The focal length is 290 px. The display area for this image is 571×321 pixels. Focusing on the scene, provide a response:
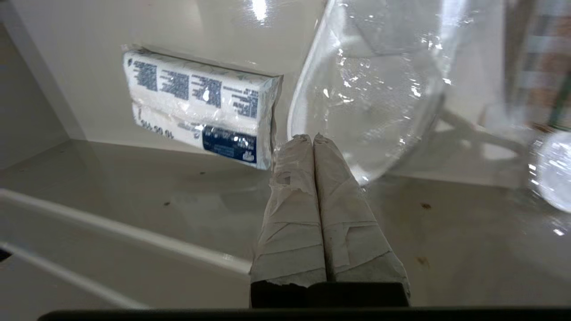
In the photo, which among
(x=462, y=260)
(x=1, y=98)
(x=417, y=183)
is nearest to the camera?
(x=462, y=260)

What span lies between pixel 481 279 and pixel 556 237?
0.234ft

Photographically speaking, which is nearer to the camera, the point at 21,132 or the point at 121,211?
the point at 121,211

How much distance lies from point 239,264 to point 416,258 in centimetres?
12.9

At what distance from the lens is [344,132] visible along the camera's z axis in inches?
10.79

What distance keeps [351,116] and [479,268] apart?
15.4cm

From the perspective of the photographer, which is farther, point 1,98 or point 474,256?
point 1,98

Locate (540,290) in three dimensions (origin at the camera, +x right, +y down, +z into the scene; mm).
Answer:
(152, 77, 169)

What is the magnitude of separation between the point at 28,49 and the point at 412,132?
2.101ft

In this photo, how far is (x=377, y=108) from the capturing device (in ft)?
0.842

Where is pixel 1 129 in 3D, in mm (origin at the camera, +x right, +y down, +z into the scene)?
(-491, -56, 489)

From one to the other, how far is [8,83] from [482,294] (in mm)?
708

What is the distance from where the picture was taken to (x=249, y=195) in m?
0.300

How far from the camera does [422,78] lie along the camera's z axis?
23.4cm

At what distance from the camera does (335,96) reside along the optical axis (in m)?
0.264

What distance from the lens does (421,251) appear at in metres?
0.204

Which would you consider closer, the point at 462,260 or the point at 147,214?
the point at 462,260

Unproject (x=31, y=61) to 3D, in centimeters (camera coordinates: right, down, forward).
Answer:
(-45.6, -17.9, 50.7)

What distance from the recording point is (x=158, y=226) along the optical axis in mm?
272

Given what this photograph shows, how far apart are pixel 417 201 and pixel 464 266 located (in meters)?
0.071

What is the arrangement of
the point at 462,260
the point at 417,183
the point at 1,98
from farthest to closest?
the point at 1,98 → the point at 417,183 → the point at 462,260

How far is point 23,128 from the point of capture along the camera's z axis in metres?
0.514

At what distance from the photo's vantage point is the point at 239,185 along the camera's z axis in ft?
1.045
